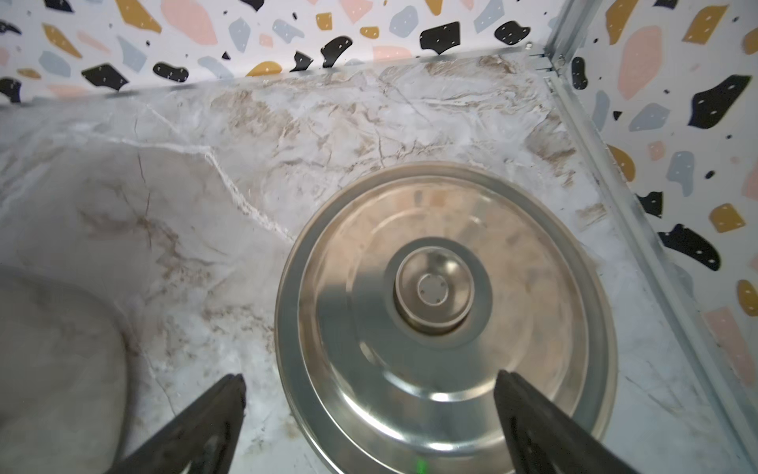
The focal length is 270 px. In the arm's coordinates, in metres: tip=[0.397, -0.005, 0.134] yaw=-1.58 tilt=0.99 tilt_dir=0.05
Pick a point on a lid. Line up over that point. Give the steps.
Lid: at (440, 285)
Spot straight below the gripper: (388, 393)
Gap right in the image ~ 0.043 m
Gap up in the image ~ 0.071 m
Image right, in the arm's axes = (cos(yaw), sin(yaw)) = (cos(-1.58), sin(-1.58)) = (-0.009, -1.000)
Image up, in the arm's axes = (-sin(yaw), cos(yaw)) = (1.000, -0.009)
Move = gap right * image right + gap up * image up = 0.043 * (-0.009, -1.000) + 0.071 * (1.000, -0.009) = (0.071, -0.044) m
New position = tip + move = (0.397, -0.005) + (0.071, -0.044) = (0.468, -0.049) m
Length of the move = sqrt(0.071**2 + (-0.044)**2) = 0.084 m
Lined up before the move (within 0.02 m)? 0.084 >= 0.02, so no
